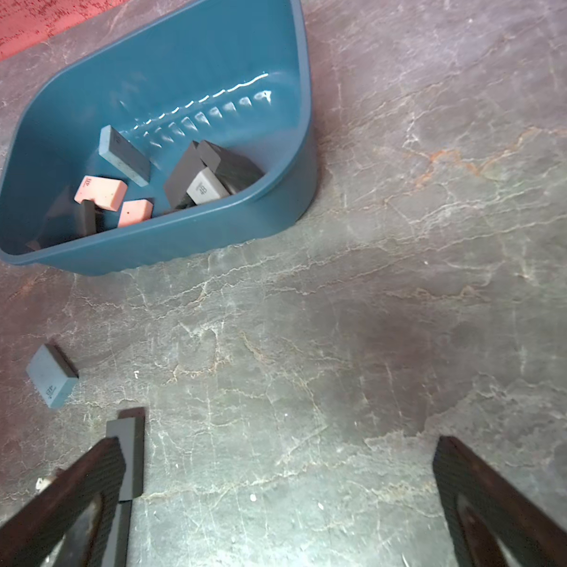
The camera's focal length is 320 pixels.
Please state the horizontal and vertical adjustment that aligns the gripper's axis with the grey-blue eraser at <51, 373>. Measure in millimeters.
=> left: 176 mm, down: 83 mm
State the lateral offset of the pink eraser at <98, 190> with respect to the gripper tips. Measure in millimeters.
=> left: 162 mm
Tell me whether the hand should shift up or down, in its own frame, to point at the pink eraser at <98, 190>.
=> up
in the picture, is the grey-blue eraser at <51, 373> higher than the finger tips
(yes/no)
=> yes
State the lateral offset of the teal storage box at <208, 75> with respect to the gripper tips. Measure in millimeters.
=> left: 60 mm
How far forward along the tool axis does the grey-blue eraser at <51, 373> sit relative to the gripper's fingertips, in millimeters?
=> 125 mm
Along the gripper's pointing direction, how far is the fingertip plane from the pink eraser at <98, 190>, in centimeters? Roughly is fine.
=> 22 cm
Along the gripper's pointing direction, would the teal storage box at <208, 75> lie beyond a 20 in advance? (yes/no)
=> no
